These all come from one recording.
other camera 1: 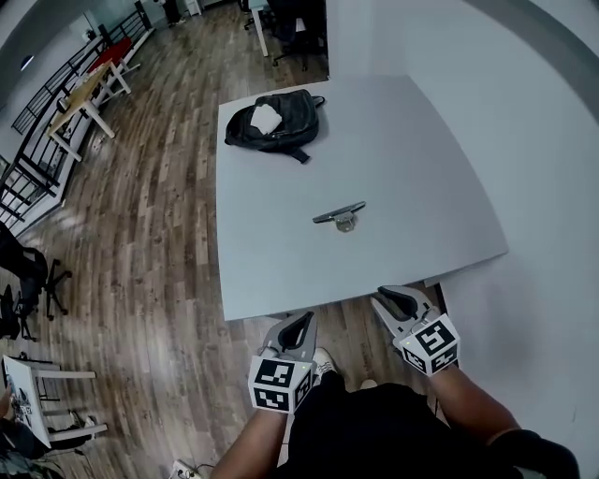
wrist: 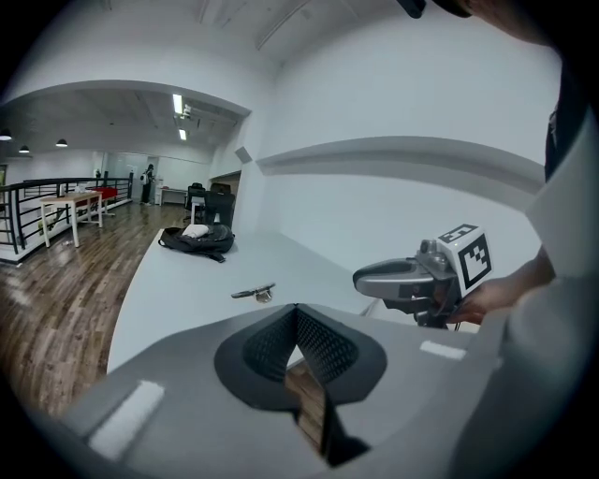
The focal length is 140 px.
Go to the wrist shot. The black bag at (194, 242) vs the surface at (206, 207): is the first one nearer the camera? Yes.
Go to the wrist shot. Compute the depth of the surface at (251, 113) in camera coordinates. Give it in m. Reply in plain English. Around 1.44 metres.
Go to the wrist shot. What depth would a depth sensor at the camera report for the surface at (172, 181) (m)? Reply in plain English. It's about 4.07 metres away.
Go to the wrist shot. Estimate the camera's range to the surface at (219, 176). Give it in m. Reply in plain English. The surface at (219, 176) sits about 3.68 metres away.
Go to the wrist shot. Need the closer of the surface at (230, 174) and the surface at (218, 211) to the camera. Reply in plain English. The surface at (218, 211), it seems.
